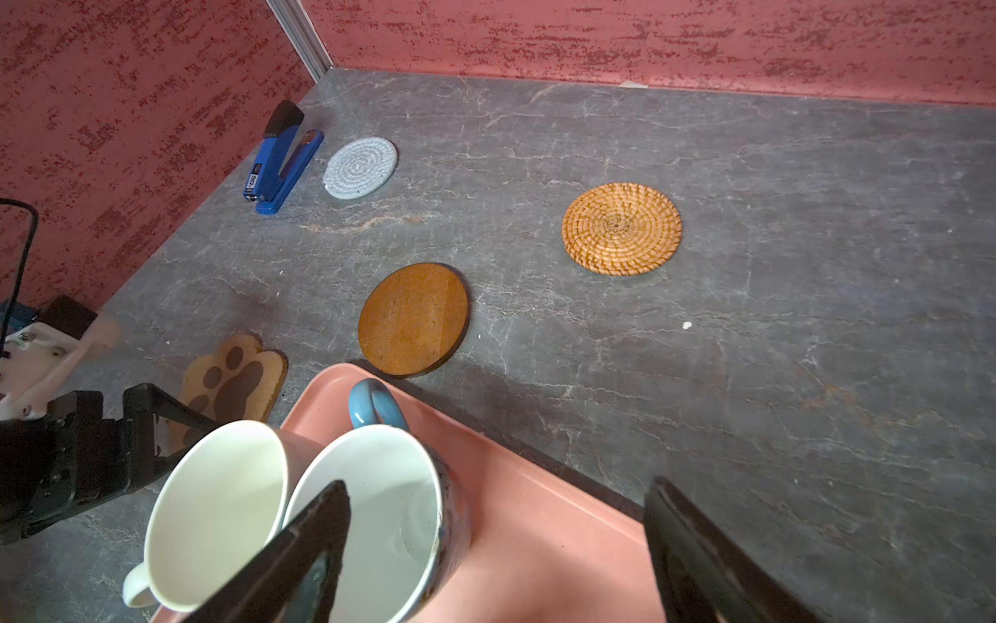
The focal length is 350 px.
offset from gripper axis to the blue cup located at x=377, y=513 = left by 0.076 m, down by 0.140 m
fingertip approach offset of the blue cup located at x=377, y=513 = 0.092 m
